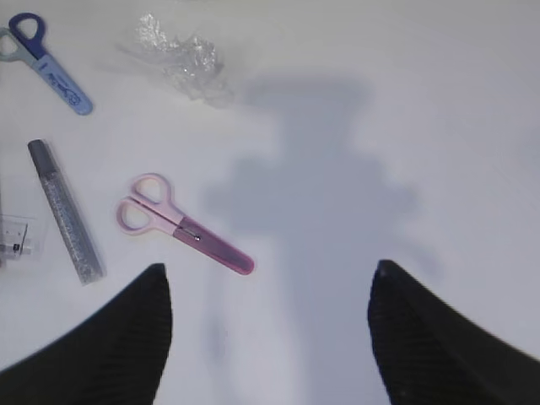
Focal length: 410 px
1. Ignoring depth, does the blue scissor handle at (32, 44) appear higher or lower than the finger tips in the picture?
Higher
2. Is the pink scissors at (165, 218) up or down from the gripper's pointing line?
Down
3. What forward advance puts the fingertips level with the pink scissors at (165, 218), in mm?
197 mm
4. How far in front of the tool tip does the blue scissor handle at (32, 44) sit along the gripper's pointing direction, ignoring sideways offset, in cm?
30.0 cm
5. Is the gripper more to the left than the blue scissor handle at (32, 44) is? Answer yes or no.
No
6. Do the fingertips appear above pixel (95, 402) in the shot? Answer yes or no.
Yes
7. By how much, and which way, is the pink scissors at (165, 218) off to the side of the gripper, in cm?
7.9 cm to the left
